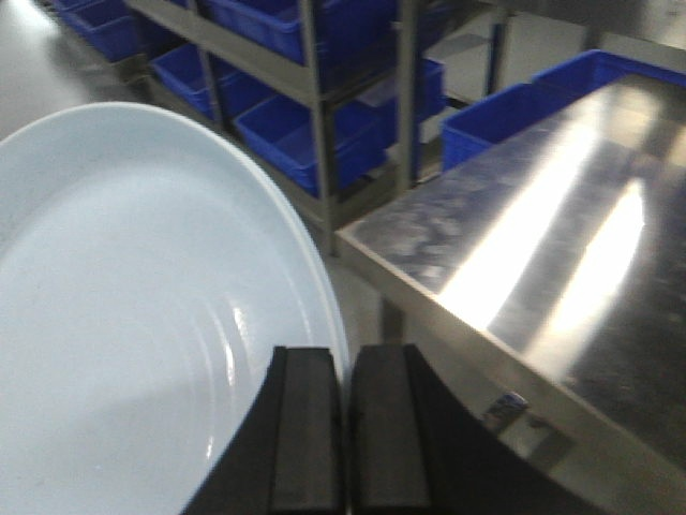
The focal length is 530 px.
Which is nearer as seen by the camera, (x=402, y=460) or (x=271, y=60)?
(x=402, y=460)

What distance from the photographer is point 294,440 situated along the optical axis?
0.084m

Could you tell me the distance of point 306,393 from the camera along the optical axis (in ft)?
0.311

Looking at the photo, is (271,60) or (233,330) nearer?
(233,330)

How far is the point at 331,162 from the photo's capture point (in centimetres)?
157.7

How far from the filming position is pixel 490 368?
405 mm

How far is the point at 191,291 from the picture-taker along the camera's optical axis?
0.170 m

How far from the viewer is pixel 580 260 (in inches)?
18.02

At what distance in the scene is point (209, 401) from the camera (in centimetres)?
16.3

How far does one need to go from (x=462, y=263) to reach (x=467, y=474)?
398mm

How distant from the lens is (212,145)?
0.506 ft

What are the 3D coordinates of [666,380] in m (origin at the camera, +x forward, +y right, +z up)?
(0.357, 0.216, -0.094)

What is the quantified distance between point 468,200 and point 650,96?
1.233 ft

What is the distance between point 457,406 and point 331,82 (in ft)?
4.563

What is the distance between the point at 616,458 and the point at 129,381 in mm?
312

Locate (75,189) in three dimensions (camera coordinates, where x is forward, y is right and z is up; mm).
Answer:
(187, -94, 18)

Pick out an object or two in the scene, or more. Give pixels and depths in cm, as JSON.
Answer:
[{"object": "table", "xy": [557, 215], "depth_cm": 51.0}]

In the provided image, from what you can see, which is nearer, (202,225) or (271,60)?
(202,225)
